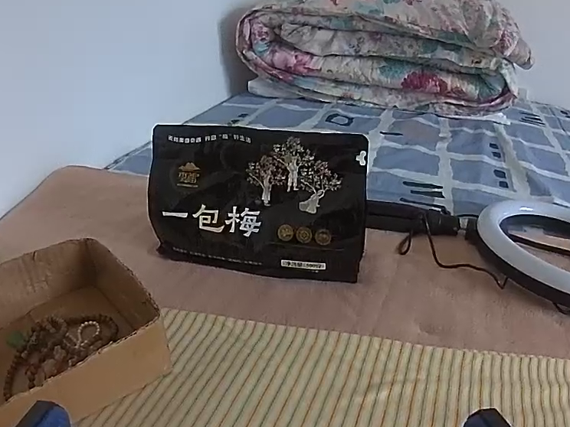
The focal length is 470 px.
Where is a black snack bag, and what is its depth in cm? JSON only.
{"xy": [259, 201], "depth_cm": 48.6}
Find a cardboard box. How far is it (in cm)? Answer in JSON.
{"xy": [72, 277], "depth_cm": 46.0}
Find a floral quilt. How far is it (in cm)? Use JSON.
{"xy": [434, 49], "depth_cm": 98.8}
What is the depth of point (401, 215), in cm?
56.7
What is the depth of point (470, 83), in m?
1.010
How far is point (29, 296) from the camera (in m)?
0.436
